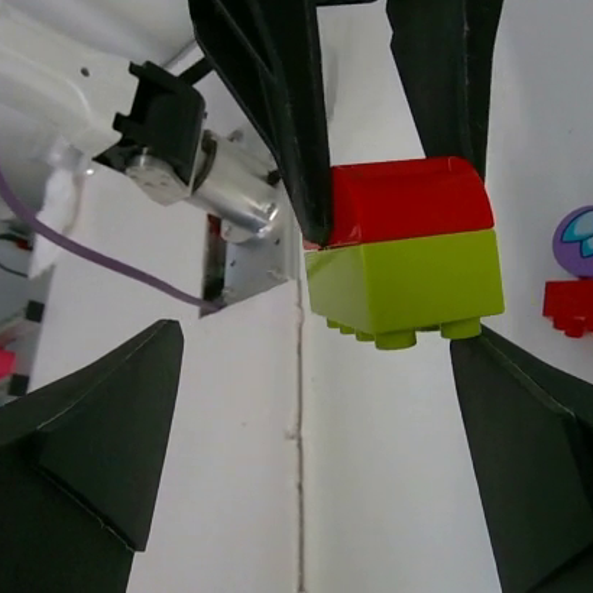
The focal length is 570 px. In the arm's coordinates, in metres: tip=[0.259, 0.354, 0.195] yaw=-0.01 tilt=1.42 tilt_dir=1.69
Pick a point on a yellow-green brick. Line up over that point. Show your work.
Yellow-green brick: at (405, 278)
Where the gripper would land: (587, 444)
Error right in the image: about 0.036 m, after correcting for the viewing angle (in raw pixels, the point is left of the landing spot)
Error up in the image: about -0.001 m
Image right, in the arm's axes = (cos(yaw), sin(yaw)) = (cos(-0.01), sin(-0.01)) = (1.000, -0.010)
Image up, in the arm's axes = (-sin(yaw), cos(yaw)) = (0.010, 1.000)
Move = error right * image right + error up * image up = 0.036 * (1.000, -0.010) + (-0.001) * (0.010, 1.000) = (0.036, -0.001) m
Target = tip + move = (0.259, 0.354) + (0.036, -0.001) = (0.295, 0.353) m
Length of the move = sqrt(0.036^2 + (-0.001)^2) = 0.036 m
Already lined up (within 0.02 m)? 0.036 >= 0.02, so no
